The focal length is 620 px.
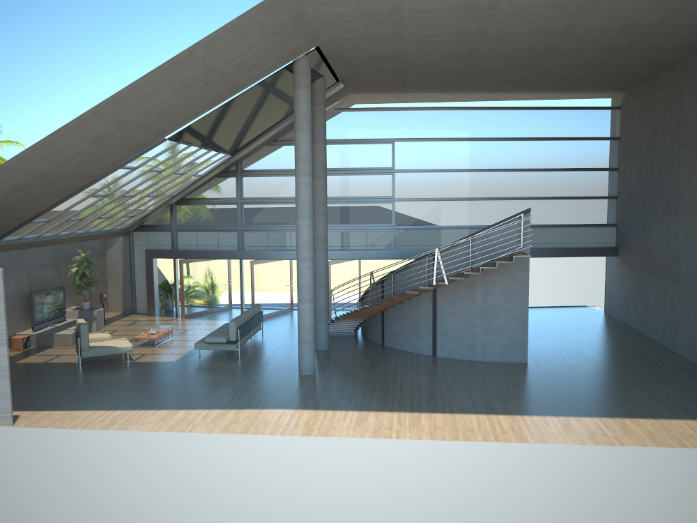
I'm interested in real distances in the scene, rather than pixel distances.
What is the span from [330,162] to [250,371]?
26.3ft

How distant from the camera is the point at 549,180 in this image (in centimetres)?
1973

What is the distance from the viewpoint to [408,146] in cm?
1939

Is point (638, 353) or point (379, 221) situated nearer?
point (638, 353)

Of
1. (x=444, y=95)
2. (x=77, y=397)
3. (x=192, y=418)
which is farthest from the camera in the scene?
(x=444, y=95)

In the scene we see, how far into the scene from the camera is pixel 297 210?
1344cm

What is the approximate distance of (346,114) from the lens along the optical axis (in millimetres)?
19368

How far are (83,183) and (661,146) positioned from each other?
1444cm

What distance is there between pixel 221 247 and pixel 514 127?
401 inches

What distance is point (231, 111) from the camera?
14153 millimetres

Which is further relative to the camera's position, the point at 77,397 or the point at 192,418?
the point at 77,397

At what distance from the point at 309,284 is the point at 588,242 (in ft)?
35.5

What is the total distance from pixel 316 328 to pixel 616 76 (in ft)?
34.6

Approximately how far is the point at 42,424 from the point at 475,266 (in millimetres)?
9500

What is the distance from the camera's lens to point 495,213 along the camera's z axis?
1973 cm

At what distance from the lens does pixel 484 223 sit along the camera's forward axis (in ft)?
64.7

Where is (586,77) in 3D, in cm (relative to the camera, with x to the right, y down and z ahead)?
(647, -501, 1682)

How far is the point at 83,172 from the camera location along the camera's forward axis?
12.9 meters

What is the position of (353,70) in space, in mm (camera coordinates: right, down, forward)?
(114, -4823, 15582)

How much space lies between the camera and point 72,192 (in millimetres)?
13752

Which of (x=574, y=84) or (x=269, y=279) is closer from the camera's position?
(x=574, y=84)

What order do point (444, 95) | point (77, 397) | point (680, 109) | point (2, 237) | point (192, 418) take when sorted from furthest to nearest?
point (444, 95)
point (680, 109)
point (2, 237)
point (77, 397)
point (192, 418)

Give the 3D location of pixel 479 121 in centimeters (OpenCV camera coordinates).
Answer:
(411, -439, 1944)
